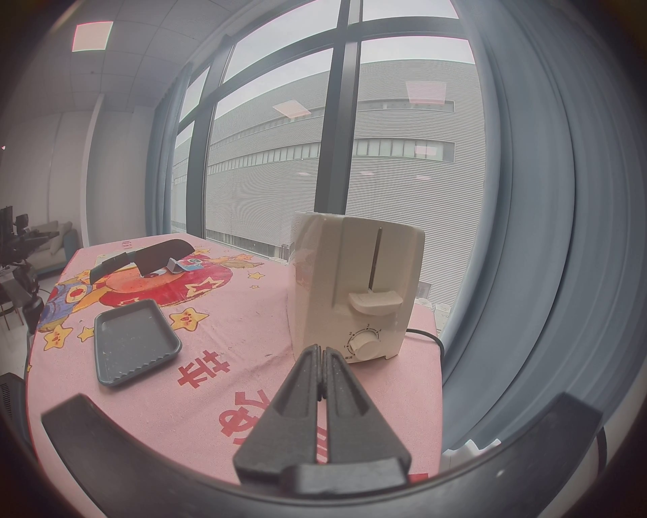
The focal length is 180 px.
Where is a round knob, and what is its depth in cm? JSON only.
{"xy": [365, 342], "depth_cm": 15.4}
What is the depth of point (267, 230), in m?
1.035
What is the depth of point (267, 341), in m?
0.205
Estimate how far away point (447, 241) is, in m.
0.532
